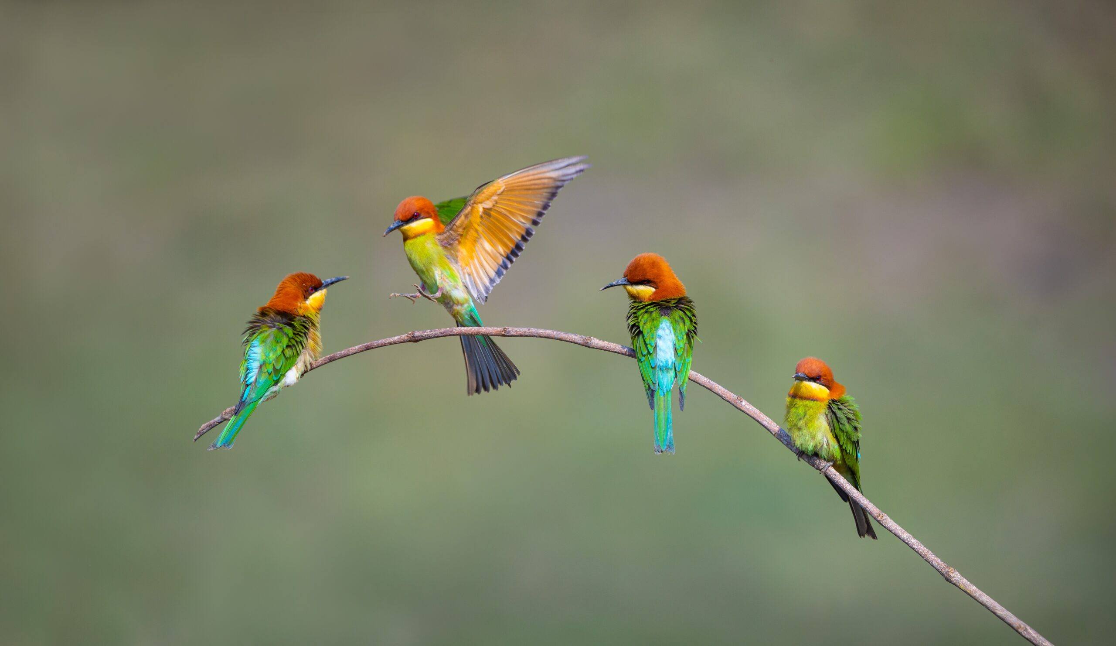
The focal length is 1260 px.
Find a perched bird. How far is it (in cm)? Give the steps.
Pixel: (478, 251)
Edge pixels: (467, 392), (505, 175)
Apparent span = √((505 − 467)² + (392 − 175)²) = 220 px
True span ≈ 19.0 cm
Distance = focal length × true span / apparent span = 1260 × 19.0 / 220 = 108.8 cm
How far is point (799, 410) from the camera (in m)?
0.96
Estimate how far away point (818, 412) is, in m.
0.95
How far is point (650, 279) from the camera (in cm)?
98.7
